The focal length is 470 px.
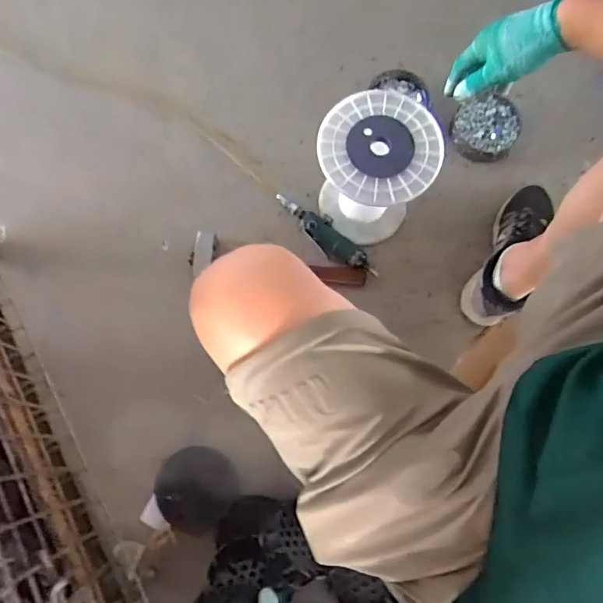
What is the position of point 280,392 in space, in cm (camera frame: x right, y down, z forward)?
(-1.7, 7.3, 38.1)

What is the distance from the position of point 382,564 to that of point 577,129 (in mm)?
873

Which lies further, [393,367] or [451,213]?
[451,213]

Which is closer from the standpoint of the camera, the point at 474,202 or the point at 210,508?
the point at 210,508

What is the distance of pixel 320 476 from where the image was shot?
0.403 m

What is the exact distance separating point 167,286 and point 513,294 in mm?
618

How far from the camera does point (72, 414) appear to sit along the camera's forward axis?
0.777 m

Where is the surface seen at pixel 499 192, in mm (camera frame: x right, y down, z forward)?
(397, -218, 943)

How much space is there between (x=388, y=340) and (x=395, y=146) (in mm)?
395

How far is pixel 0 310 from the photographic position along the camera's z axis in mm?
745

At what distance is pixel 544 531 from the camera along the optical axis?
0.911ft

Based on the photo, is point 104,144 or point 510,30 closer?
point 510,30

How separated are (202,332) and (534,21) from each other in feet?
1.534

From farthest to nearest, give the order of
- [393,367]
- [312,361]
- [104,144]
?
[104,144] → [393,367] → [312,361]

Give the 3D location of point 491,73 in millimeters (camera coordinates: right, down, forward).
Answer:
(218, -262, 541)

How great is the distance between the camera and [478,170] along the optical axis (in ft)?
3.072

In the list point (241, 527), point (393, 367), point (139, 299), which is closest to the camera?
point (393, 367)

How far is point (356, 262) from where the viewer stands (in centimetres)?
87.7

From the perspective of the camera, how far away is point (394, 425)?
0.404 metres

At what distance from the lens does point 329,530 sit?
415 mm

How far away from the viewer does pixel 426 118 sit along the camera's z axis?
73.1 centimetres

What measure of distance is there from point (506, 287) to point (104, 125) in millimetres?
843

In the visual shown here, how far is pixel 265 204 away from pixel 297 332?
58.8 cm
